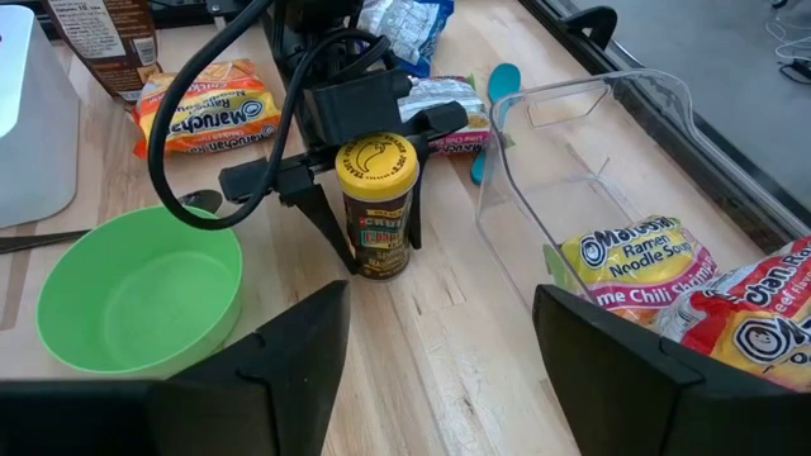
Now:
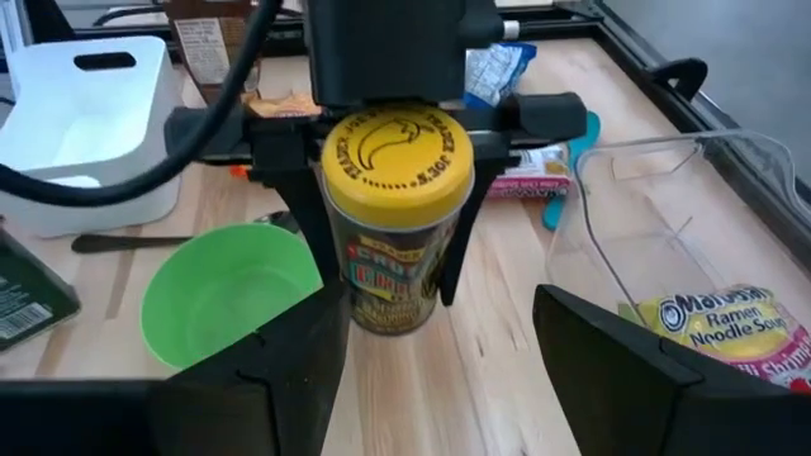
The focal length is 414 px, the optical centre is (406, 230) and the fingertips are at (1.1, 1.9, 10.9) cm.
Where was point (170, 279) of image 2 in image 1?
[69, 277]
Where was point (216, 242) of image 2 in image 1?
[119, 231]
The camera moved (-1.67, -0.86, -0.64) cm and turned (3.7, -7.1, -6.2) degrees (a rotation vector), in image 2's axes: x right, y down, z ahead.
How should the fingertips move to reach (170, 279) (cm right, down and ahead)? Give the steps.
Same point in image 1: (69, 277)
Lens distortion: small
Without the rotation = (69, 277) rotated by (-3.7, 7.1, 6.2) degrees = (141, 268)
Parallax in x = 141 - 170 = -29 px
Pixels from centre = 141 - 406 = -265 px
Depth = (focal length × move right - pixels from centre × move ahead) / parallax = (414 × (-1.67) - (-265) × (-0.64)) / (-29) = (-691.38 - 169.6) / (-29) = -860.98 / (-29) = 29.7 cm
Right of the camera ≈ -17.1 cm
Down from the camera ≈ 3.6 cm
From the fingertips = (right, down, depth) - fingertips = (-17.1, 3.6, 29.7) - (1.1, 1.9, 10.9) = (-18.2, 1.7, 18.8) cm
Between the fingers? no
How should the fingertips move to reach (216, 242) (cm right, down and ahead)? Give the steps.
Same point in image 1: (119, 231)
Lens distortion: small
Without the rotation = (119, 231) rotated by (-3.7, 7.1, 6.2) degrees = (189, 231)
Parallax in x = 189 - 216 = -27 px
Pixels from centre = 189 - 406 = -217 px
Depth = (focal length × move right - pixels from centre × move ahead) / parallax = (414 × (-1.67) - (-217) × (-0.64)) / (-27) = (-691.38 - 138.88) / (-27) = -830.26 / (-27) = 30.8 cm
Right of the camera = (x - centre x) × depth / focal length = (216 - 406) × 30.8 / 414 = -14.1 cm
Down from the camera = (y - centre y) × depth / focal length = (242 - 230) × 30.8 / 414 = 0.9 cm
From the fingertips = (right, down, depth) - fingertips = (-14.1, 0.9, 30.8) - (1.1, 1.9, 10.9) = (-15.2, -1.0, 19.9) cm
Between the fingers? no
